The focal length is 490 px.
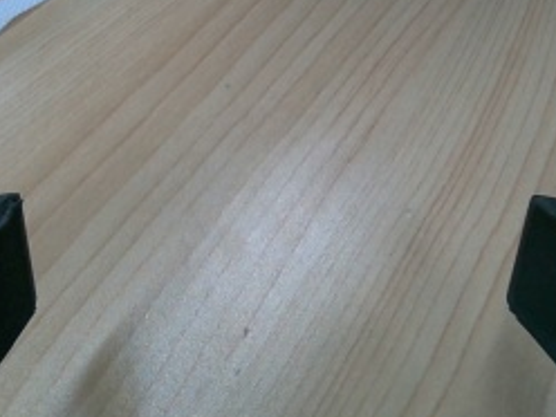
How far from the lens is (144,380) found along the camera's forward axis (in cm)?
11.3

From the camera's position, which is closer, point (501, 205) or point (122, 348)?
point (122, 348)

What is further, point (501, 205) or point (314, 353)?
point (501, 205)

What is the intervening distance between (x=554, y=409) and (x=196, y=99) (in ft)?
0.427

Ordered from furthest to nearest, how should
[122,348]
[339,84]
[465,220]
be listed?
[339,84], [465,220], [122,348]

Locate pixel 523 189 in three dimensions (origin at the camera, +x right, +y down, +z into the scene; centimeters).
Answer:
(7.0, -0.5, 14.6)

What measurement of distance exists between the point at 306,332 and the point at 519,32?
13.7 centimetres

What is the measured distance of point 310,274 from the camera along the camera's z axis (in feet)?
0.424

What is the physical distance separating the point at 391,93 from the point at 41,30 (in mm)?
130

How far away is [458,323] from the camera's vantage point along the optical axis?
124mm

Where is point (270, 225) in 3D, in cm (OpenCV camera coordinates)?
(-0.2, 0.5, 13.7)

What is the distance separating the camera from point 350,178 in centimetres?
14.6

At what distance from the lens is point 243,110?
15.9 cm

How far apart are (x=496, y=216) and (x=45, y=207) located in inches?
5.06

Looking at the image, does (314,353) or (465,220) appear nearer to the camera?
(314,353)

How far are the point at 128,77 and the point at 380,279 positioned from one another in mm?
107

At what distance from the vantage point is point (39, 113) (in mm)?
156

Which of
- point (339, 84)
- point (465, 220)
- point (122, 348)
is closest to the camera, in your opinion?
point (122, 348)

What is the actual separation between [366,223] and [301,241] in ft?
0.063

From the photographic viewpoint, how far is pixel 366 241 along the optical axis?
0.443ft

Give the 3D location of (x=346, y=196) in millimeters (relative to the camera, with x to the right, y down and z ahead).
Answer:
(19, -3, 142)

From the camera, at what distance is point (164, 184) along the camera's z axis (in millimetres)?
143

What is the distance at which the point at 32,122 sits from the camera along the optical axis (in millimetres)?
154
